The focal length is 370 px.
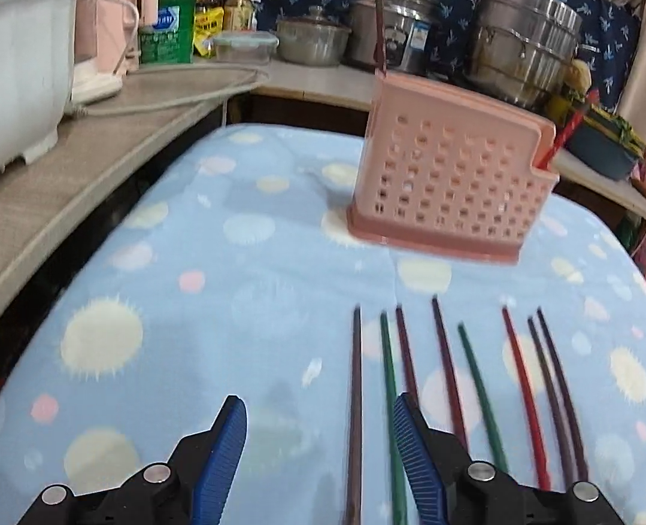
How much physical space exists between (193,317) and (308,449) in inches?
4.66

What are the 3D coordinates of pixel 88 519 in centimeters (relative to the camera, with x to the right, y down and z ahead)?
(-5.3, 5.5, 5.4)

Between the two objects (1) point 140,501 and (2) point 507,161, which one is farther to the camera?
(2) point 507,161

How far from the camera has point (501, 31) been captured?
0.663 meters

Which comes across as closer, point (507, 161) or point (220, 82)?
point (507, 161)

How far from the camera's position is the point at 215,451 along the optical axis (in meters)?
0.082

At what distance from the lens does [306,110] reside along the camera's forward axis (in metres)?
0.662

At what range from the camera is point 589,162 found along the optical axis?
2.332 feet

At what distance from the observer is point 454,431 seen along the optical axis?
201mm

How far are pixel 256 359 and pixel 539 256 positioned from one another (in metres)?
0.335

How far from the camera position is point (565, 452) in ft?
0.622

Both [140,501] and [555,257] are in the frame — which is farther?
[555,257]

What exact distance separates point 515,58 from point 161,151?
78.0 cm

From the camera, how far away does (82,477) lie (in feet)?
0.467

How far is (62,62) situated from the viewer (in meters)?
0.239

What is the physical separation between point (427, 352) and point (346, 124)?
0.541 m

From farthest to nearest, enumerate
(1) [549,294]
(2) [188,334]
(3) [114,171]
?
(1) [549,294] → (3) [114,171] → (2) [188,334]

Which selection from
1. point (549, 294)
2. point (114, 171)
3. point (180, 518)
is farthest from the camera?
point (549, 294)

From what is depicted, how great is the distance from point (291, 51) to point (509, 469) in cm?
91.1

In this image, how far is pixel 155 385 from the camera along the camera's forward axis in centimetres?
19.7

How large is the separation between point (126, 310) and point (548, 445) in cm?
31.4

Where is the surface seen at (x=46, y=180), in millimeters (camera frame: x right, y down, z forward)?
(-233, -78, 244)

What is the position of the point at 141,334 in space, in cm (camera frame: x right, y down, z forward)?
(-12.2, 4.6, 22.2)
